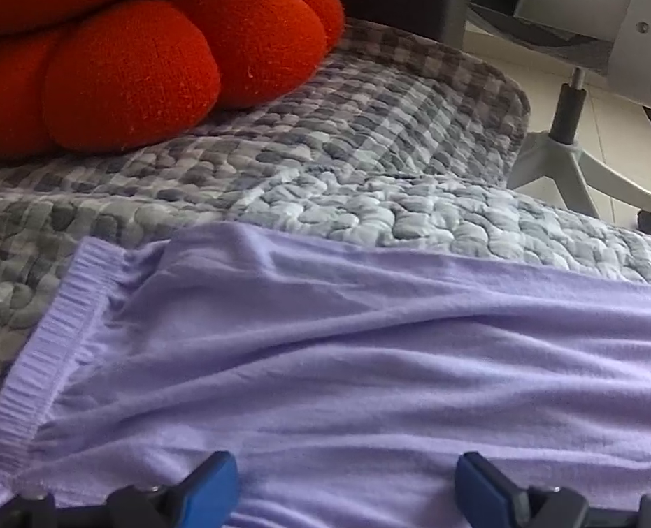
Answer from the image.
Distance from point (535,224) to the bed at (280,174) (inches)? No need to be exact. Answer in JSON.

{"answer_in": 6}

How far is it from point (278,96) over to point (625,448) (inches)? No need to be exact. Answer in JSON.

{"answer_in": 14}

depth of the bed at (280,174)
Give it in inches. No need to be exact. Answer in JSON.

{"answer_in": 12}

